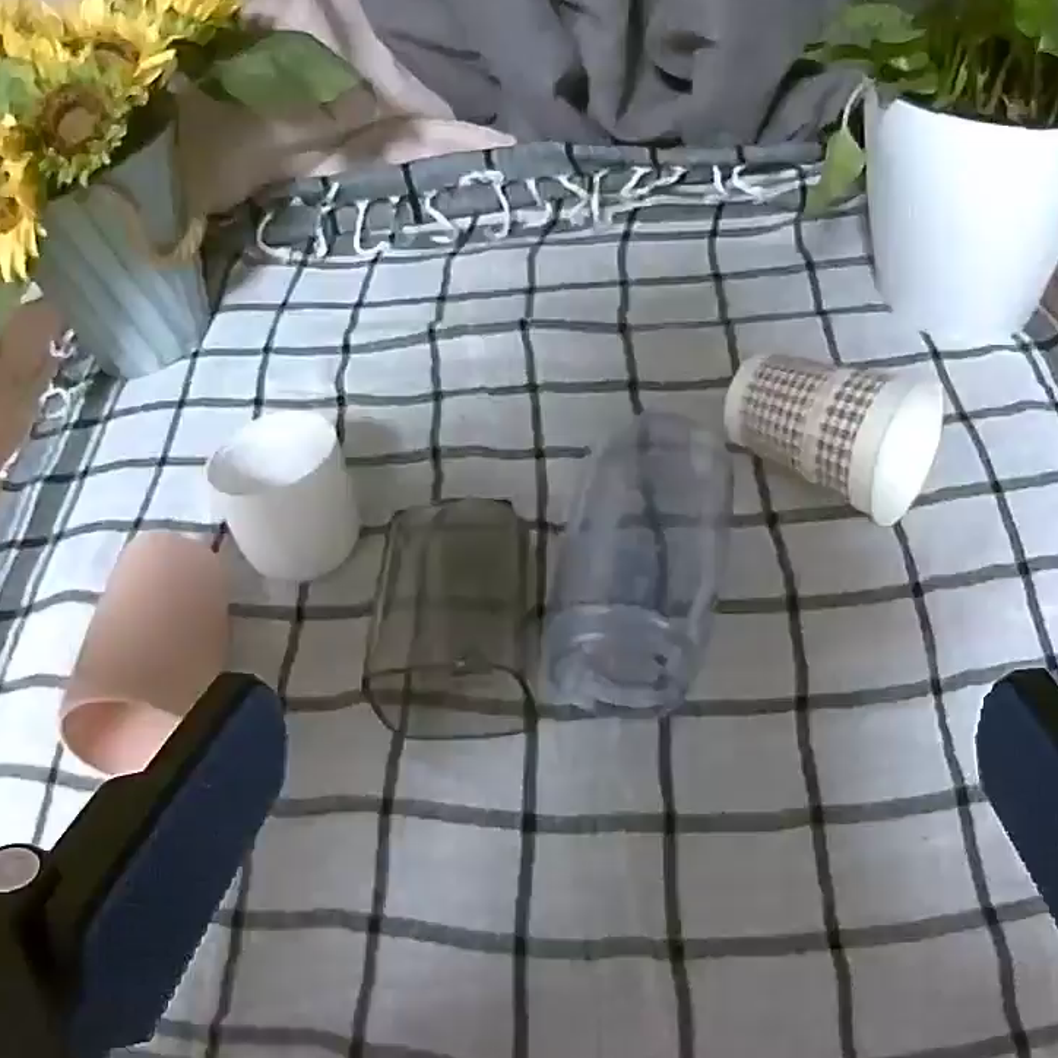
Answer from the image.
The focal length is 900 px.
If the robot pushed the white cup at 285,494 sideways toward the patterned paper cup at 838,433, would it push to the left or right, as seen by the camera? right
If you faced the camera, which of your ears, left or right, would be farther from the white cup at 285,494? left
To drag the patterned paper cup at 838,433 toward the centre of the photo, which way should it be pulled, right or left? left
